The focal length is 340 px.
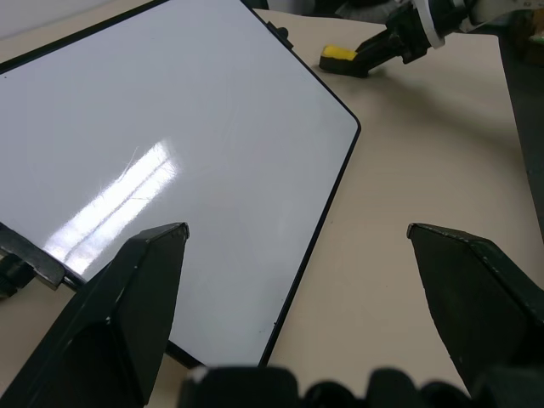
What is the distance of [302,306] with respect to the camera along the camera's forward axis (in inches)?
8.24

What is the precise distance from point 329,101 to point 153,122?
7.27 inches

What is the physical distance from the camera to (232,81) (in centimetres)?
25.7

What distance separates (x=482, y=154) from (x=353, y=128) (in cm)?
12.6

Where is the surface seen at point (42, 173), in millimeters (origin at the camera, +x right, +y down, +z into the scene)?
(-106, -15, 152)

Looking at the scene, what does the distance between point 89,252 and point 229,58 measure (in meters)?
0.185

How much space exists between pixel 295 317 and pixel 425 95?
325mm

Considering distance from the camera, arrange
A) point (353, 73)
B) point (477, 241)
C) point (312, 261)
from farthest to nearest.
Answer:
point (353, 73) > point (312, 261) > point (477, 241)

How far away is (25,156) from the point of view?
150mm

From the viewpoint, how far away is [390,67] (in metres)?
0.449

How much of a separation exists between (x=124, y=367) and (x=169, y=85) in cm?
19.4

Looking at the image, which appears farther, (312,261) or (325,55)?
(325,55)

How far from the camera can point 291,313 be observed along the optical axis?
206 millimetres

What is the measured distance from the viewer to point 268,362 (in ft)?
0.608

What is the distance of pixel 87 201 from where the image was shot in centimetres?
16.0

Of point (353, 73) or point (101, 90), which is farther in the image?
point (353, 73)

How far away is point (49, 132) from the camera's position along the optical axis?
0.528 ft

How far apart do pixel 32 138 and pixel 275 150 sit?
152 mm

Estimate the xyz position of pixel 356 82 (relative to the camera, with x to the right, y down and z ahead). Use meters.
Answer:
(0.106, -0.157, 0.422)

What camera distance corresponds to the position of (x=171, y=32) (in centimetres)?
23.9

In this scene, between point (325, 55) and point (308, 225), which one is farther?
point (325, 55)

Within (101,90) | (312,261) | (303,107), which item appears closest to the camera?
(101,90)

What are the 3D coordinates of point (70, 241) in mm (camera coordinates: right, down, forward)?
(-91, 16, 150)
